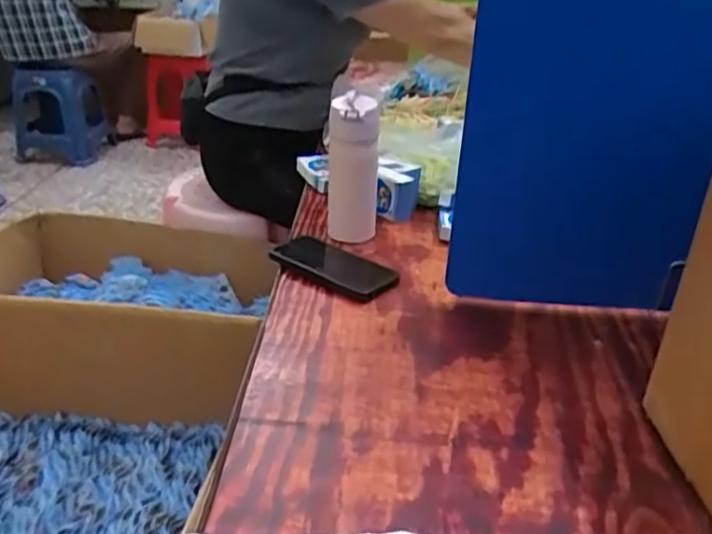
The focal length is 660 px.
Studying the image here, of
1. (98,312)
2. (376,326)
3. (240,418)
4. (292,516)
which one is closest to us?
(292,516)

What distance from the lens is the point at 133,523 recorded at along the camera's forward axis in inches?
29.86

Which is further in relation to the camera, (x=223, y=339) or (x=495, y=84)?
(x=223, y=339)

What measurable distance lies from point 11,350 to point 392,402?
543mm

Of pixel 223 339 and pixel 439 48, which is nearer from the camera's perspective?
pixel 223 339

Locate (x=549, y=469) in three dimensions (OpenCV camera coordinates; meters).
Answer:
(0.165, 0.172, 0.562)

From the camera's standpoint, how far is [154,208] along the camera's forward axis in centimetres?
248.4

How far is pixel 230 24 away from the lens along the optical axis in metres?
1.189

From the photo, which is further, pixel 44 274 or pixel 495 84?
pixel 44 274

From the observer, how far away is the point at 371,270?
83.0 cm

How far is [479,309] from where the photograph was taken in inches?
30.60

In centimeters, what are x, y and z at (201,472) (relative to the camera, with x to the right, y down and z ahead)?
(-19.1, 25.3, 81.1)

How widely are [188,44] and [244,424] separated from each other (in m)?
2.119

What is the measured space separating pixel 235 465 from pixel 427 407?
0.180 m

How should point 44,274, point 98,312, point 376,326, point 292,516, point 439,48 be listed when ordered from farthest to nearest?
point 44,274 → point 439,48 → point 98,312 → point 376,326 → point 292,516

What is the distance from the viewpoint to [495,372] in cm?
66.7

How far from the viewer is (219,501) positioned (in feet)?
1.650

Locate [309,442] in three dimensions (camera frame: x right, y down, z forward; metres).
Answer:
(-0.041, 0.154, 0.581)

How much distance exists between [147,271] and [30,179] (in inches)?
62.16

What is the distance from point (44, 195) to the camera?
246.9 cm

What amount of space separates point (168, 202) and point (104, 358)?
1.861ft

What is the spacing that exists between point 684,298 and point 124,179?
2332 mm

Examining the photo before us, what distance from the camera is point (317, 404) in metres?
0.626
